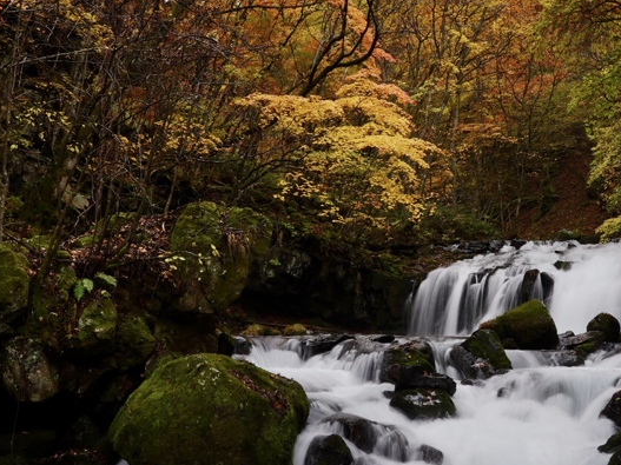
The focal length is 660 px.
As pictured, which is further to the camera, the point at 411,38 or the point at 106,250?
the point at 411,38

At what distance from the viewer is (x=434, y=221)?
20.1m

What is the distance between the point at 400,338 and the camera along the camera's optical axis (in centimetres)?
1321

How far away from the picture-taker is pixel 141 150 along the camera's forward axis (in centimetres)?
1025

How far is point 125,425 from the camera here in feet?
22.7

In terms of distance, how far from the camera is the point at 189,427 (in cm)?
659

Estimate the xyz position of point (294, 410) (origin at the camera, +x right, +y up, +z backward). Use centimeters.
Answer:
(-16, -206, -770)

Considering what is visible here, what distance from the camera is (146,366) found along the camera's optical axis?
326 inches

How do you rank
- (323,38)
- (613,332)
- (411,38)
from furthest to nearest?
1. (411,38)
2. (323,38)
3. (613,332)

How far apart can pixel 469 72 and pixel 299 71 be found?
6385mm

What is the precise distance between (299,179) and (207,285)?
5.79 metres

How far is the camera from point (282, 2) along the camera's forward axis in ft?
51.4

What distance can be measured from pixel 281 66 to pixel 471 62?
708 cm

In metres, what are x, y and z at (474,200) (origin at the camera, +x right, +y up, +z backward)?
(6.07, 1.18, -23.56)

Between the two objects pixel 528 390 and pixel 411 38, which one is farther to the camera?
pixel 411 38

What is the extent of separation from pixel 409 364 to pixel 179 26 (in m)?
6.42

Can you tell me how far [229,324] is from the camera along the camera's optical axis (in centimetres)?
1420

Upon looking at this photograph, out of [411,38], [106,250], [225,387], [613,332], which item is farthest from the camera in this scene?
[411,38]

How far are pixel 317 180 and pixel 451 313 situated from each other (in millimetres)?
4566

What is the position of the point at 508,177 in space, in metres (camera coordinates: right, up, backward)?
(7.65, 2.14, -24.44)

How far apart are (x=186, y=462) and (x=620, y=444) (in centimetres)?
481

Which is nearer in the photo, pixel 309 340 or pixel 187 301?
pixel 187 301

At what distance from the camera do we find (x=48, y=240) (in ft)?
29.9
